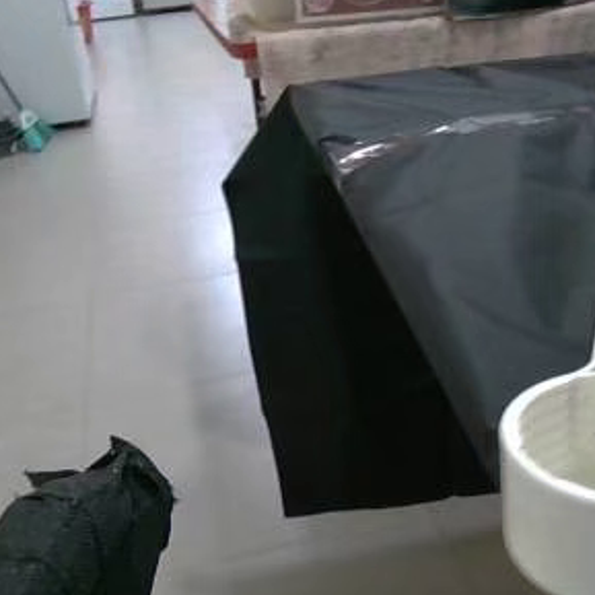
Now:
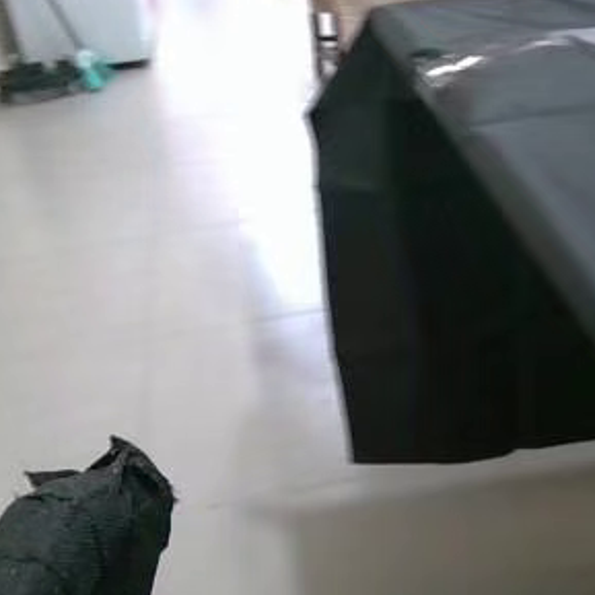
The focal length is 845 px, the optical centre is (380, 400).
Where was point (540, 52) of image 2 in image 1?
[441, 139]
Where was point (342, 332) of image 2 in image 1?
[272, 402]
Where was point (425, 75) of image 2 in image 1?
[333, 160]
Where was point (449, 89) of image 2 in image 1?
[354, 177]
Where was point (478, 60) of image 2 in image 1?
[381, 147]
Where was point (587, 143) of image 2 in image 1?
[477, 237]
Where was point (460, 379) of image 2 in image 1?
[391, 445]
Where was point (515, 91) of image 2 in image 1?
[414, 181]
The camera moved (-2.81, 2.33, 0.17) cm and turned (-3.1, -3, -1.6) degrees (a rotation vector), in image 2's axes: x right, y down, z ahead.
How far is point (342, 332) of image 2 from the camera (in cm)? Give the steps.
In image 1: (272, 402)
Lens distortion: small
Corrected for the turn = (272, 402) rotated by (3.1, 3, 1.6) degrees = (317, 354)
Disparity in x = 317 - 342 = -25 px
Pixels from centre = 317 - 380 = -63 px
Depth = (focal length × move right - pixels from centre × move ahead) / disparity = (845 × (-2.81) - (-63) × 0.17) / (-25) = (-2374.45 - (-10.71)) / (-25) = -2363.74 / (-25) = 94.5 cm
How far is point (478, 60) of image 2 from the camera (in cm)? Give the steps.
In image 1: (381, 147)
Lens distortion: small
Corrected for the turn = (381, 147) rotated by (3.1, 3, 1.6) degrees = (434, 97)
Disparity in x = 434 - 478 = -44 px
Pixels from centre = 434 - 380 = 54 px
Depth = (focal length × move right - pixels from centre × move ahead) / disparity = (845 × (-2.81) - 54 × 0.17) / (-44) = (-2374.45 - 9.18) / (-44) = -2383.63 / (-44) = 54.2 cm
